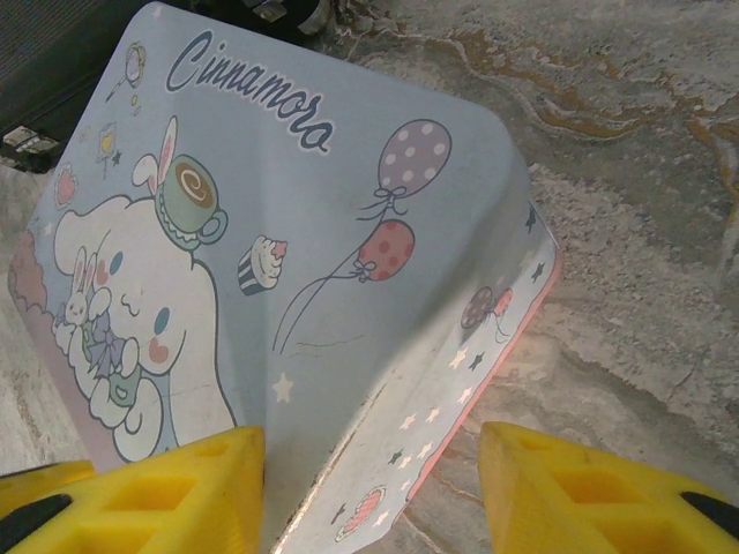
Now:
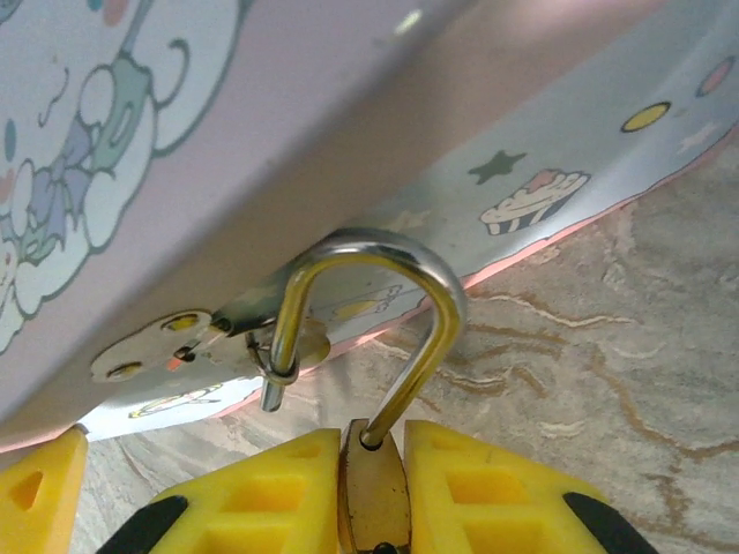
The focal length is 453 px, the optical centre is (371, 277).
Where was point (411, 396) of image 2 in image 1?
moved
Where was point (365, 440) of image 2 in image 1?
moved
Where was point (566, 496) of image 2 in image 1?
on the gripper
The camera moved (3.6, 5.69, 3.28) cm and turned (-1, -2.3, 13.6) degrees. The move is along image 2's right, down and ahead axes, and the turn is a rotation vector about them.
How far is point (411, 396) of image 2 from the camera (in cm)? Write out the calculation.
Same point in image 1: it moved, so can't triangulate
Estimated depth ≈ 7.5 cm
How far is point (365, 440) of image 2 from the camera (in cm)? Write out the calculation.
Same point in image 1: it moved, so can't triangulate
Estimated depth ≈ 8.6 cm
